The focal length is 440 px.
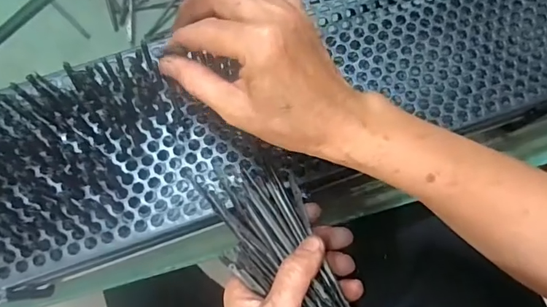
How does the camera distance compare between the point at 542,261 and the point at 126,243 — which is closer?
the point at 542,261

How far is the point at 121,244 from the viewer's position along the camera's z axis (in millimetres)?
305

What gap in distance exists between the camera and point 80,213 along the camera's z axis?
12.02 inches

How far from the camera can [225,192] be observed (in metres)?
0.313

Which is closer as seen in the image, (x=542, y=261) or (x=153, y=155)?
(x=542, y=261)

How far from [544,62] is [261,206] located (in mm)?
244

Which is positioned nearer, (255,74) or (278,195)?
(255,74)

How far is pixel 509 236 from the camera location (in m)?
0.266

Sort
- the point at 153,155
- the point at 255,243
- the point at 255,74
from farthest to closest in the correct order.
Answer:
the point at 153,155
the point at 255,243
the point at 255,74

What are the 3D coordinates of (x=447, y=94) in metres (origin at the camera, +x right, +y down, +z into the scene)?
(0.131, -0.045, 0.338)

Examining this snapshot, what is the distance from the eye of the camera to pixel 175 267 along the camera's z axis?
0.387m

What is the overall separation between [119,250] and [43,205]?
6.1cm

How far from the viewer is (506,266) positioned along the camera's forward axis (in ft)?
0.941

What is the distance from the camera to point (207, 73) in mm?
269

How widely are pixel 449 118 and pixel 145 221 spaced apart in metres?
0.232

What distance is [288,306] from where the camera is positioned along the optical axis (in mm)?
260

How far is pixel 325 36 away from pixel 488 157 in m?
0.149

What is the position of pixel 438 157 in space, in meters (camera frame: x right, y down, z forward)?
(0.094, 0.002, 0.257)

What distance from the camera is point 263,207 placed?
299 mm

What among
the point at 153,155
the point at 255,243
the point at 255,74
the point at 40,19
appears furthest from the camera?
the point at 40,19

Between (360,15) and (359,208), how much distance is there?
0.551 feet

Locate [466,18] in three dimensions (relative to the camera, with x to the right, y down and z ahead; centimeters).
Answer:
(15.1, -10.7, 35.1)

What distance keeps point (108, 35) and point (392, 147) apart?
0.314 metres
